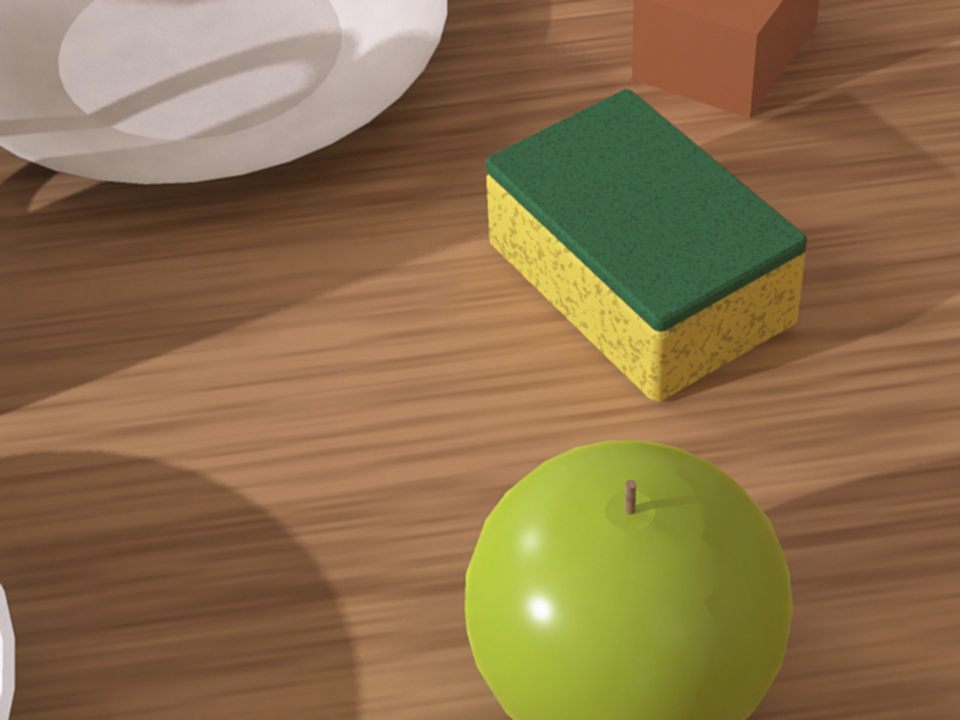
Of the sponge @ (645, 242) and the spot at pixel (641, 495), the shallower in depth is the spot at pixel (641, 495).
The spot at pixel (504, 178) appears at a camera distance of 58.9 centimetres.
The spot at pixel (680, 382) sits 57.2 centimetres from the camera.
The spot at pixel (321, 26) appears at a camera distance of 69.7 centimetres.
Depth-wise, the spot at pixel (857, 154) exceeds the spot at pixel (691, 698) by 19.8 centimetres.
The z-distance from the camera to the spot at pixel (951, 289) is 60.1 centimetres.
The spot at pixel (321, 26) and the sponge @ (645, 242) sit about 18.9 centimetres from each other.
